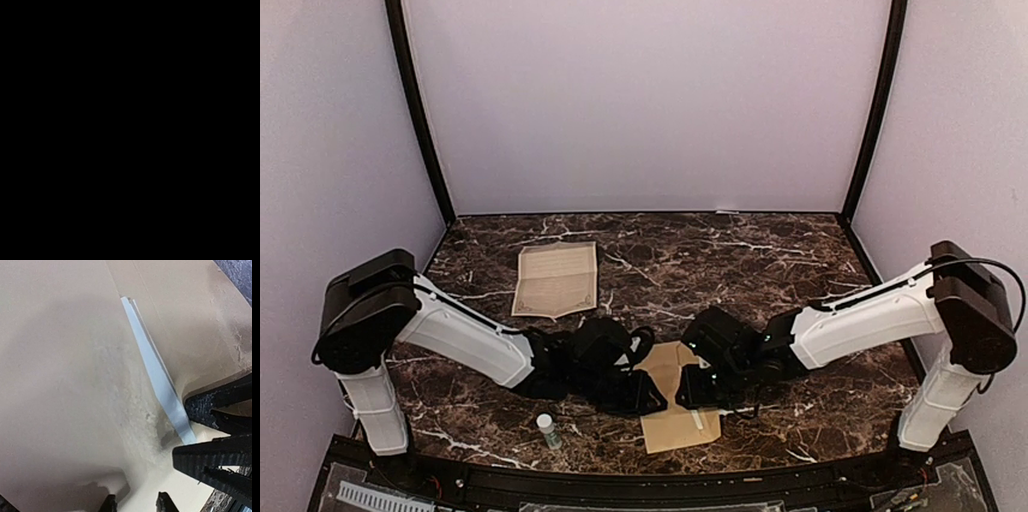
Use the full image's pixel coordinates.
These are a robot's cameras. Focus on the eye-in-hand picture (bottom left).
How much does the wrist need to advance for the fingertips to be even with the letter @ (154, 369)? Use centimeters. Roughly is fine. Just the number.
4
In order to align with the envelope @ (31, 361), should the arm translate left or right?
left
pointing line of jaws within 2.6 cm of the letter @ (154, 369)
Nope.
